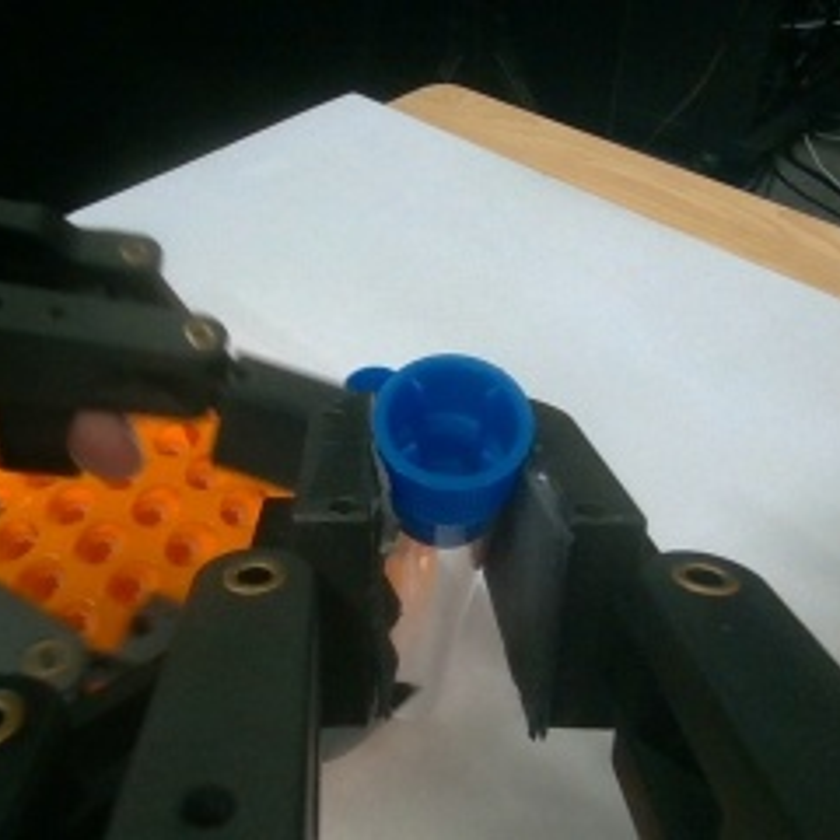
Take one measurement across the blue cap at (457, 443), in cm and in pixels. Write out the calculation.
Physical span ~ 2.2 cm
Edge pixels: (434, 359), (482, 531)
Span in the image = sqrt((482 - 434)**2 + (531 - 359)**2) = 179 px
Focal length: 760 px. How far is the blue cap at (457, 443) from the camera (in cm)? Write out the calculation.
Distance from the camera = focal length * physical span / span in the image = 760 * 2.2 / 179 = 9.3 cm
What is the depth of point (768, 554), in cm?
28.4
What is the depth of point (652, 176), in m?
0.520
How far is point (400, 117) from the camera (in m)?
0.572
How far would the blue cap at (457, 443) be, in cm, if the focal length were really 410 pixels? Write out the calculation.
Distance from the camera = focal length * physical span / span in the image = 410 * 2.2 / 179 = 5.0 cm
